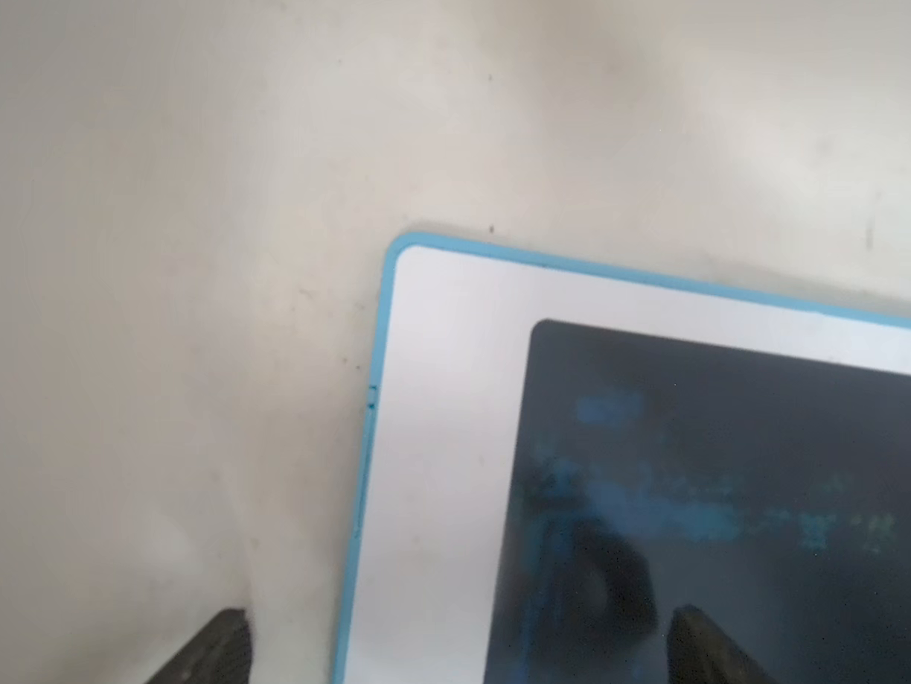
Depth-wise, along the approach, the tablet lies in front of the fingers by 18 mm.
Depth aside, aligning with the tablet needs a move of 92 mm to the right and 17 mm up.
